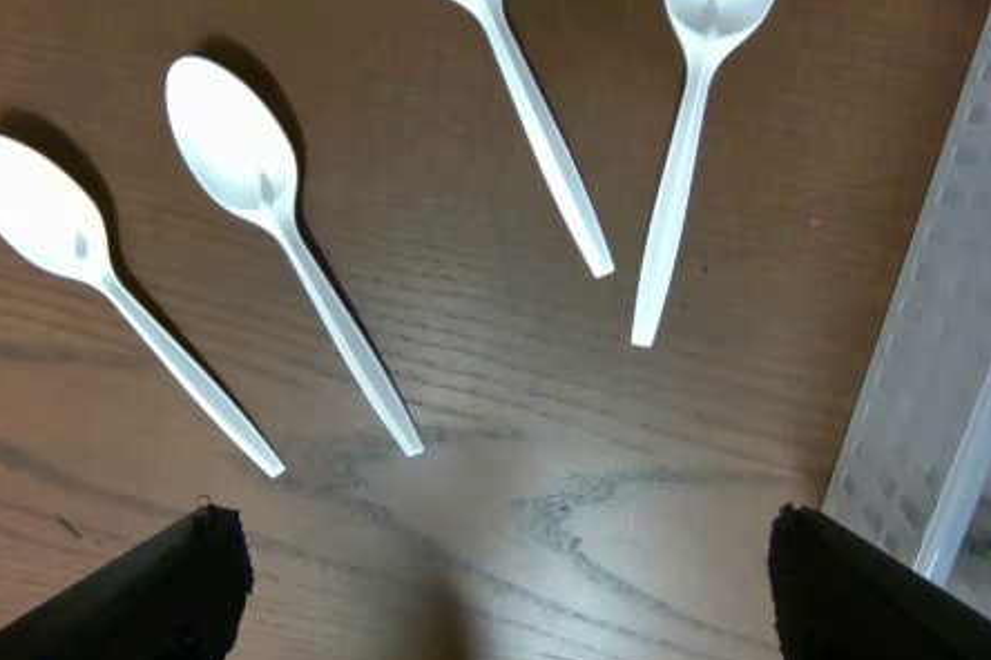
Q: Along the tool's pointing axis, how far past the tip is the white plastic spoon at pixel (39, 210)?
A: 18.3 cm
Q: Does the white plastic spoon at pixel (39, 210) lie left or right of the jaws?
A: left
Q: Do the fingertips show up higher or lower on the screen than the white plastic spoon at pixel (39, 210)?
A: lower
